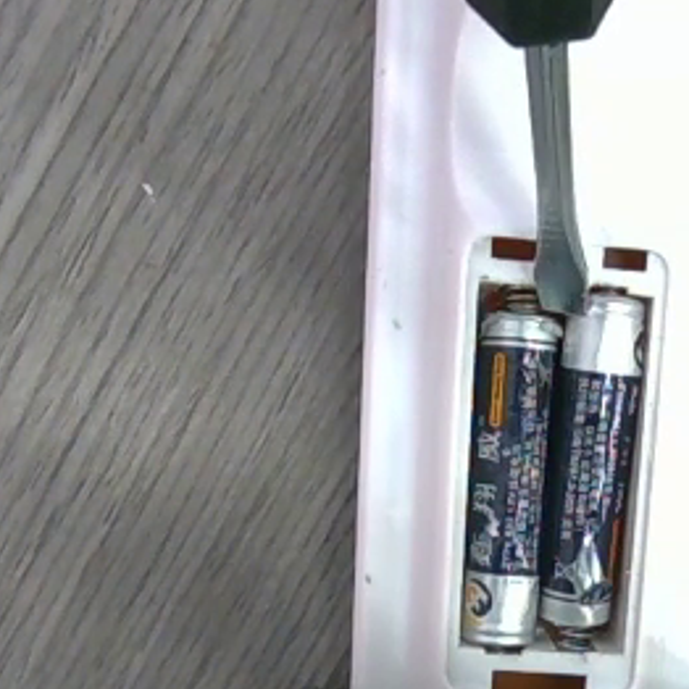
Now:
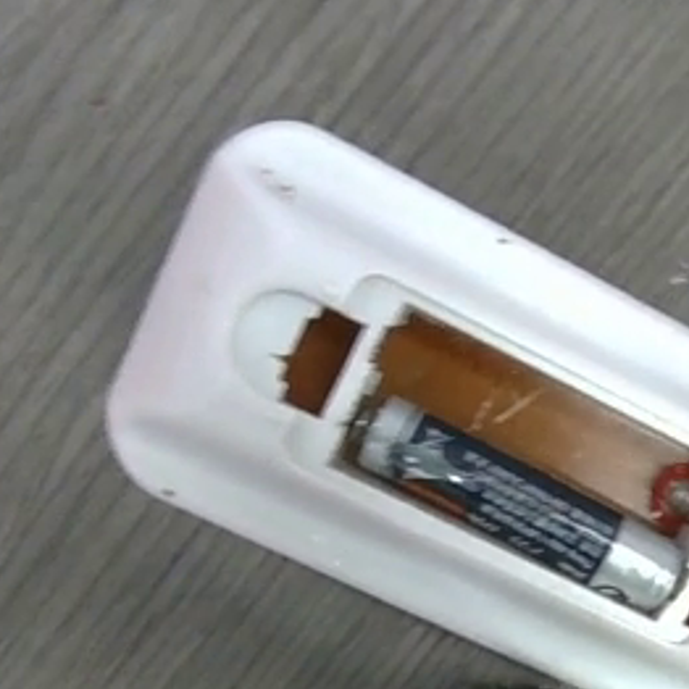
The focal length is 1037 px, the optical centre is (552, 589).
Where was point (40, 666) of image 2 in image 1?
out of view
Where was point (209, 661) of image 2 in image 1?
[119, 543]
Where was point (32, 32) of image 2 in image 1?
out of view
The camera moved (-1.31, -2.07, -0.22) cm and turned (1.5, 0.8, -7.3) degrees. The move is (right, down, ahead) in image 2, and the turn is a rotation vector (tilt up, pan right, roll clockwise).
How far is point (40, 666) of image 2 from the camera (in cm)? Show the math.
In image 1: out of view, so can't triangulate
Depth ≈ 14.3 cm
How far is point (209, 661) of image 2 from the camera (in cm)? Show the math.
In image 1: (119, 543)
Lens distortion: small
Without the rotation = (119, 543) rotated by (-1.5, -0.8, 7.3) degrees = (110, 514)
Shift in y = 514 − 661 = -147 px
Pixels from centre = 514 − 589 = -75 px
Depth = (focal length × move down − pixels from centre × move ahead) ÷ shift = (1037 × (-2.07) − (-75) × (-0.22)) ÷ (-147) = (-2146.59 − 16.5) ÷ (-147) = -2163.09 ÷ (-147) = 14.7 cm
